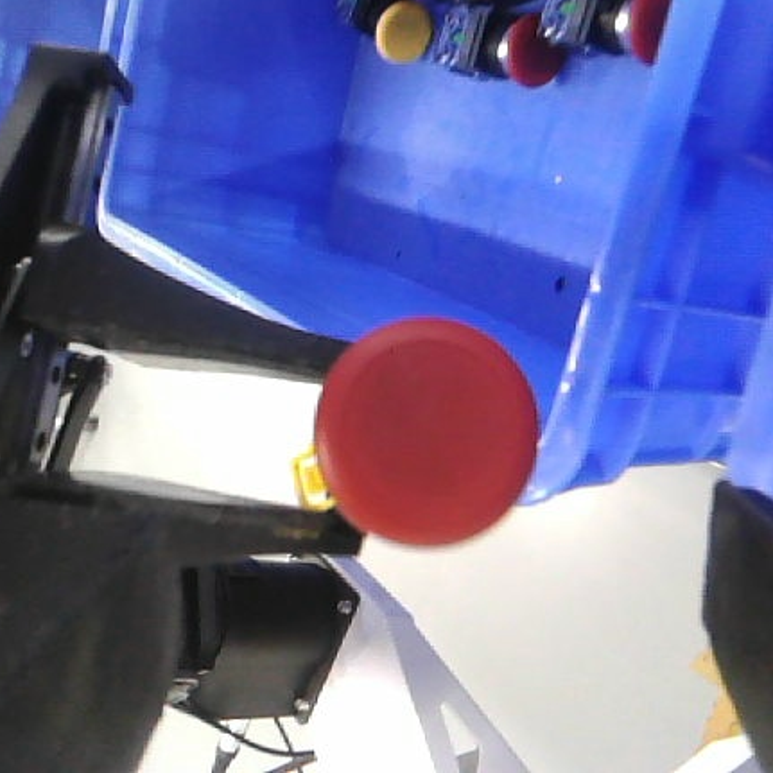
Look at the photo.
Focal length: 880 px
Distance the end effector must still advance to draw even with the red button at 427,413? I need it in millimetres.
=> 25
